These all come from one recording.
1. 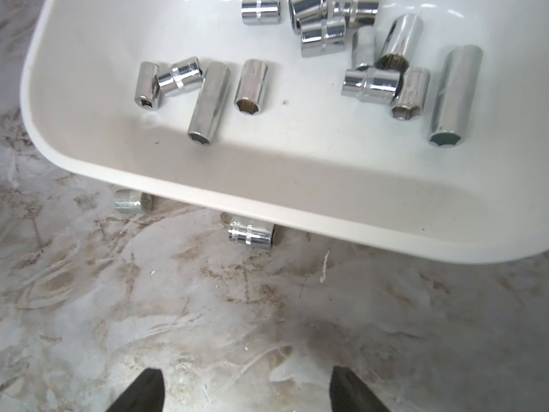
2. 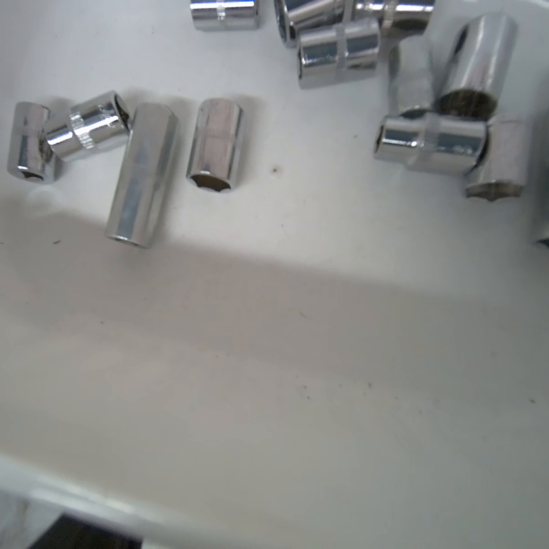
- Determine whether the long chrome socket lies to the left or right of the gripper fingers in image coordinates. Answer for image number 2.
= left
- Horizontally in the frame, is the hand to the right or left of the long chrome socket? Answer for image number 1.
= left
